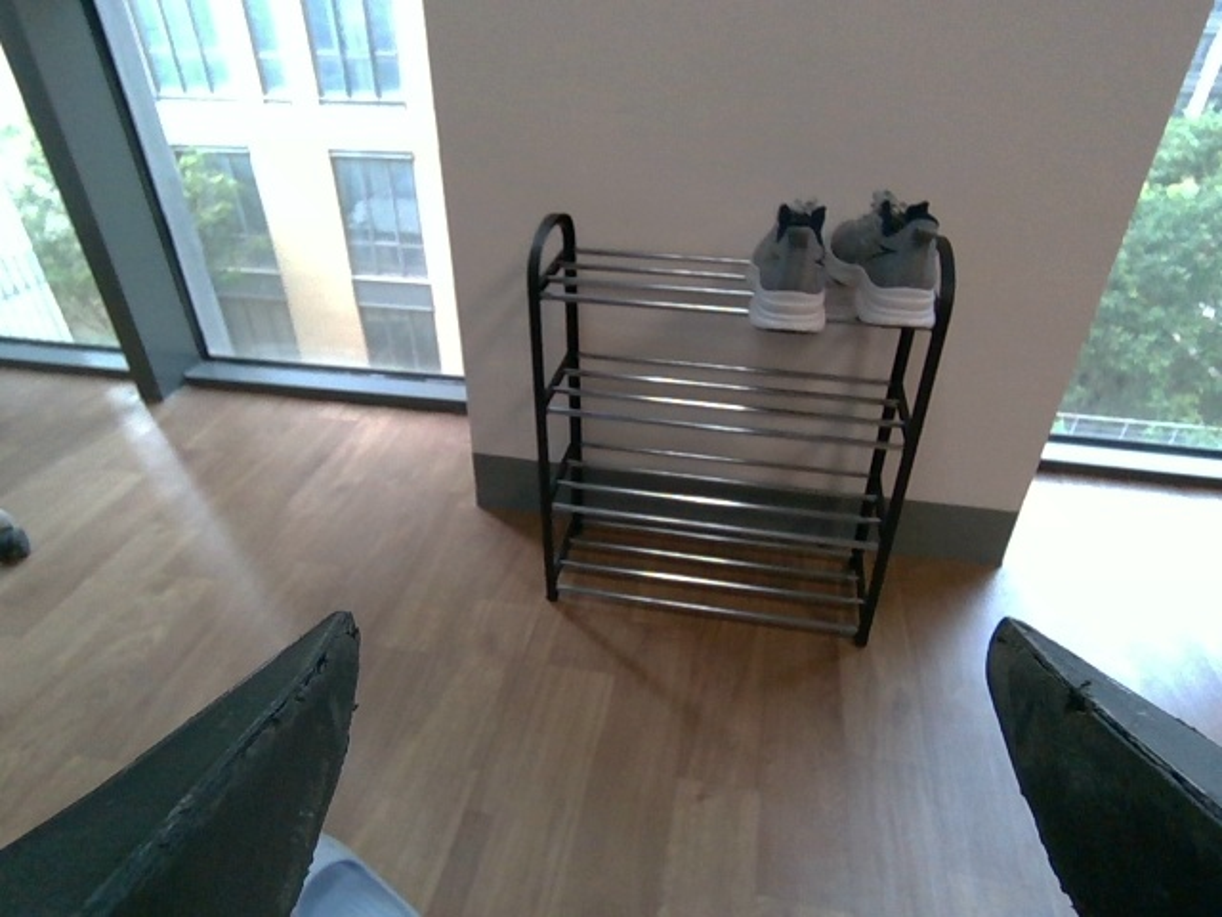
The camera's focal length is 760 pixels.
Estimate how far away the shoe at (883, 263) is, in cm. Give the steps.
Physical size: about 14.4 cm
Endpoints: (883, 191), (883, 323)
Apparent size = 323 - 191 = 132 px
Distance = focal length * physical size / apparent size = 760 * 14.4 / 132 = 82.9 cm
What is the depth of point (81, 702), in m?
1.01
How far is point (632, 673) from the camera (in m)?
1.04
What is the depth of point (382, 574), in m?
1.21
